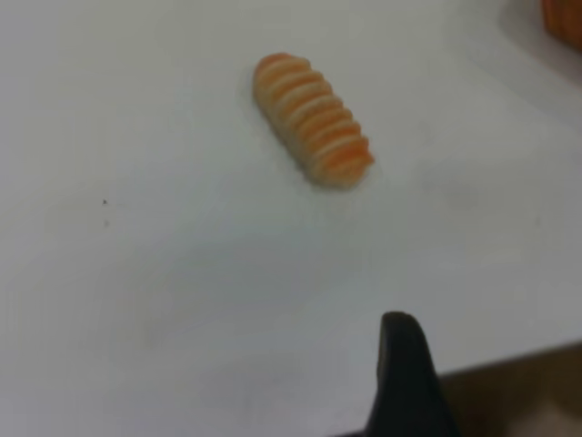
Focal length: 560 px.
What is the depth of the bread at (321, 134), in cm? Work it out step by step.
Real size ~ 12.3 cm
Edge pixels: (264, 58), (357, 181)
Size in pixels = sqrt((357 - 264)**2 + (181 - 58)**2) = 154 px
Depth = focal length * real size / size in pixels = 560 * 12.3 / 154 = 44.7 cm
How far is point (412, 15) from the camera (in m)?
0.551
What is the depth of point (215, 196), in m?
0.454
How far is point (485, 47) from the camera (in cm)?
53.4
